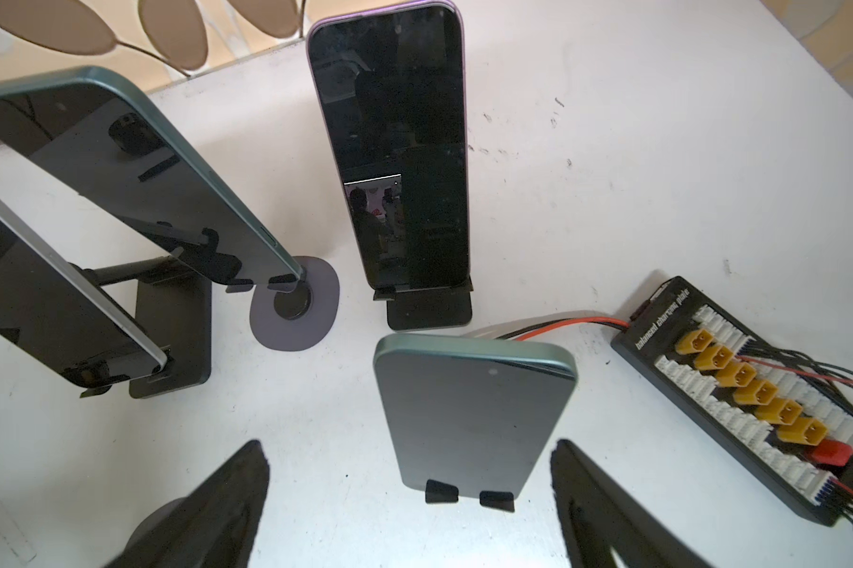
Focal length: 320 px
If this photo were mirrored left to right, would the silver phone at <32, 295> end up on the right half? yes
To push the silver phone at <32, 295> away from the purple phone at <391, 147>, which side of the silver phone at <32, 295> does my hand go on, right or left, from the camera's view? right
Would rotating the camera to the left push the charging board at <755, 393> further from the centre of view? yes
